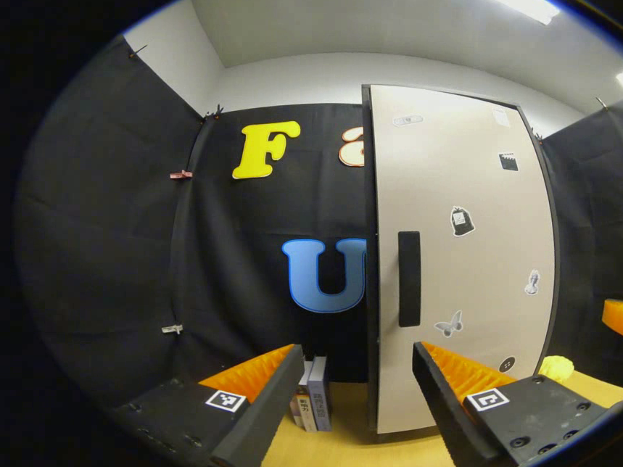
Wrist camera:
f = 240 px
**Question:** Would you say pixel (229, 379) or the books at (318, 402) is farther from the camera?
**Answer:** books at (318, 402)

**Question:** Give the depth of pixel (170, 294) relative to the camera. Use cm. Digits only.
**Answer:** 74.5

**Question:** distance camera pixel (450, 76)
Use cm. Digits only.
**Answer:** 82.0

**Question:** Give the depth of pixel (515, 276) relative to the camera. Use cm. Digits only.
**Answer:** 26.6

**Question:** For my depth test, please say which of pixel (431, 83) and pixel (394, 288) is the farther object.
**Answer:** pixel (431, 83)

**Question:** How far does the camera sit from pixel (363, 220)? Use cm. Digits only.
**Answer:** 77.3

